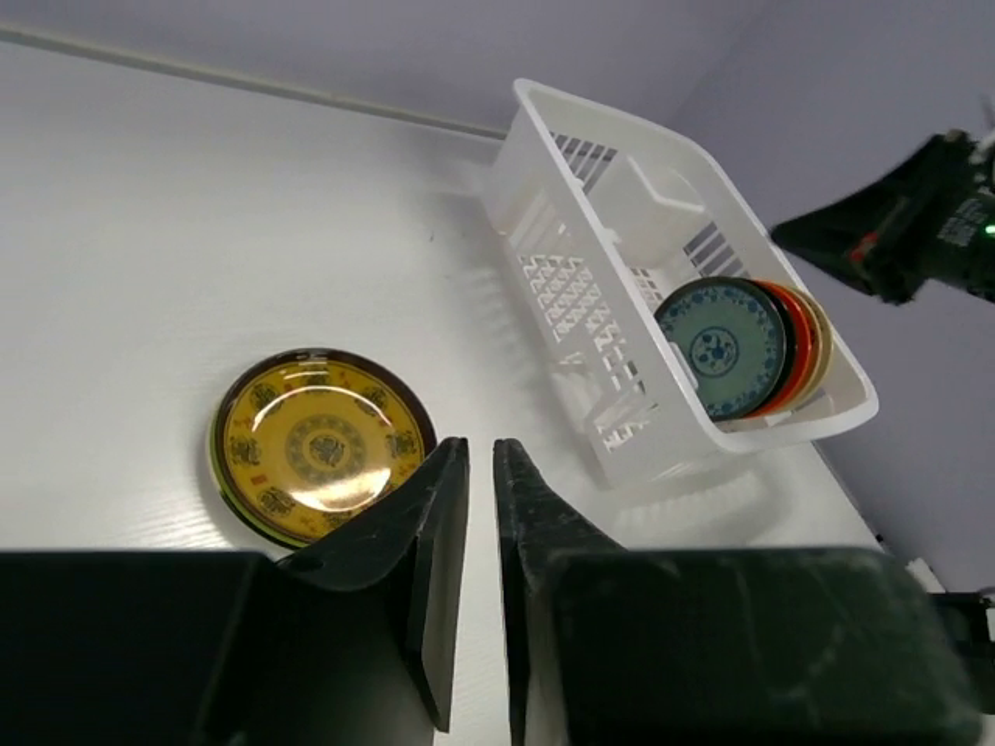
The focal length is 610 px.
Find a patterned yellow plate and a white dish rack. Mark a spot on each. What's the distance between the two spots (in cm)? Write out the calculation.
Patterned yellow plate: at (319, 431), depth ~ 43.2 cm
White dish rack: at (613, 210), depth ~ 73.9 cm
Difference in the image plane ~ 36.0 cm
Depth difference = 73.9 - 43.2 = 30.7 cm
Distance = sqrt(difference in the image plane**2 + depth difference**2) = sqrt(36.0**2 + 30.7**2) = 47.3 cm
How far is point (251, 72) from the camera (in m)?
0.622
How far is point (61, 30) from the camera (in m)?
0.525
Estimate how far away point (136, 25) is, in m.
0.546
